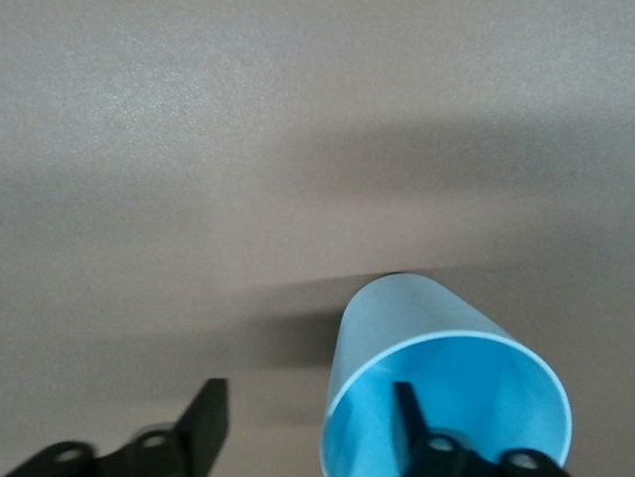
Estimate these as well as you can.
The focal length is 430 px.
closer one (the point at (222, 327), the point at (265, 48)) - the point at (265, 48)
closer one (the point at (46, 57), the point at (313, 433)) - the point at (46, 57)
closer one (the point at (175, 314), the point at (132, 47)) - the point at (132, 47)
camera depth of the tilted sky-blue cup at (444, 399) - 19 centimetres
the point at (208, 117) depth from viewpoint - 19 centimetres
